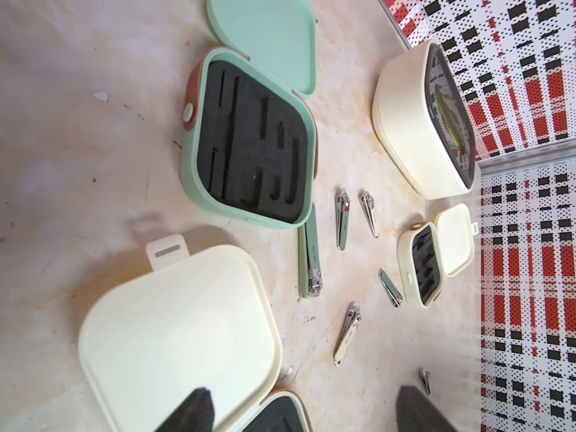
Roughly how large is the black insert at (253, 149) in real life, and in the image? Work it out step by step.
Actual span ~ 9.5 cm
Endpoints: (245, 209), (262, 85)
Apparent span = sqrt((262 - 245)**2 + (209 - 85)**2) = 125 px
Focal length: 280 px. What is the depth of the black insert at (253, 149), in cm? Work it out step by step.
Distance from the camera = focal length * actual span / apparent span = 280 * 9.5 / 125 = 21.3 cm
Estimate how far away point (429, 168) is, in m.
0.377
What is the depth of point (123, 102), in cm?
16.1
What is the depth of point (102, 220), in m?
0.150
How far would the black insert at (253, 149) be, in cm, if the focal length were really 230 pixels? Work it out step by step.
Distance from the camera = focal length * actual span / apparent span = 230 * 9.5 / 125 = 17.5 cm
